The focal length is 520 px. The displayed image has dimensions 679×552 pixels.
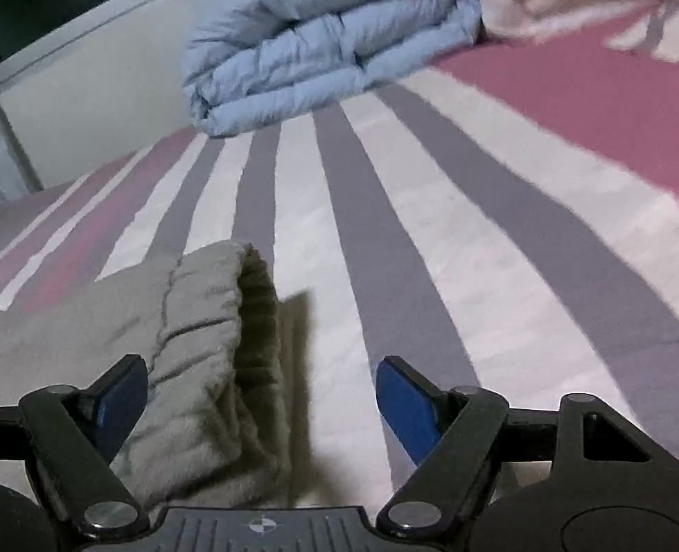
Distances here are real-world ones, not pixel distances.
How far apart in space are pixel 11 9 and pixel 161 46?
65.3 centimetres

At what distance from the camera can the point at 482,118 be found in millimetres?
507

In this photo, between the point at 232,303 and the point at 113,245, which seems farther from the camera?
the point at 113,245

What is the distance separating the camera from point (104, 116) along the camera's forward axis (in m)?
1.618

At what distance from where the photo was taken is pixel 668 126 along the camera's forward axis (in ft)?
1.170

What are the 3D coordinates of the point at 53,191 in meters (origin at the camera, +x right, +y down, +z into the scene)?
(-0.762, -0.221, 1.211)

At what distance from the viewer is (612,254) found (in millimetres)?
259

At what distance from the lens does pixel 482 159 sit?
42.3cm

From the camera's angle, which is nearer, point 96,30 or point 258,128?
point 258,128

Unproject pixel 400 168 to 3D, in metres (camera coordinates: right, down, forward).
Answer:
(0.057, -0.097, 0.460)

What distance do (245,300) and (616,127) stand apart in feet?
1.125

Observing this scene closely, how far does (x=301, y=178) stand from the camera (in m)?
0.524

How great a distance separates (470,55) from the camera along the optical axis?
0.763 meters

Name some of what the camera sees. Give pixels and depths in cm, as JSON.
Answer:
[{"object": "pants", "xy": [195, 372], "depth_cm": 20.5}]

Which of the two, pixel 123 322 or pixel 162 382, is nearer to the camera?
pixel 162 382

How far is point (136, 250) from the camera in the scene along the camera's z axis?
1.724 ft

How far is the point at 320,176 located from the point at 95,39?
4.852ft

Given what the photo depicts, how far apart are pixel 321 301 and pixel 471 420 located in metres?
0.238
